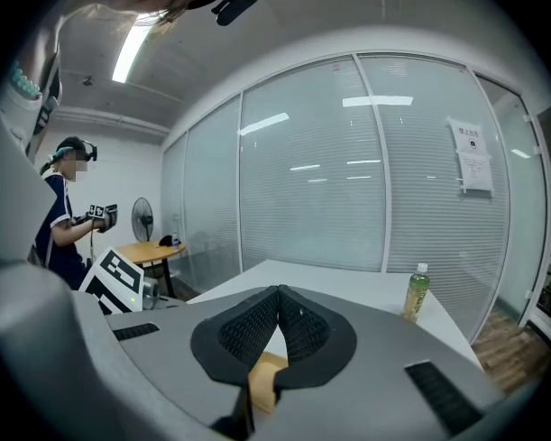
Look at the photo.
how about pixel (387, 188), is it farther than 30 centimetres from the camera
yes
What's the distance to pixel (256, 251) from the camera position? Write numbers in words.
one hundred nine centimetres
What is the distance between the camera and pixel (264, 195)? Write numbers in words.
one hundred three centimetres
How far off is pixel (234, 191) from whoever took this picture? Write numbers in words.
one hundred sixteen centimetres
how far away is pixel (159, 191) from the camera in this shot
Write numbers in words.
two hundred twenty-one centimetres
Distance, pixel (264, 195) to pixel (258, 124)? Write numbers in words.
sixty-four centimetres
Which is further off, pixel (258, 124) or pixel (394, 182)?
pixel (258, 124)
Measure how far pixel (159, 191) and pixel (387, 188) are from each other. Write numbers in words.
three hundred thirty-eight centimetres
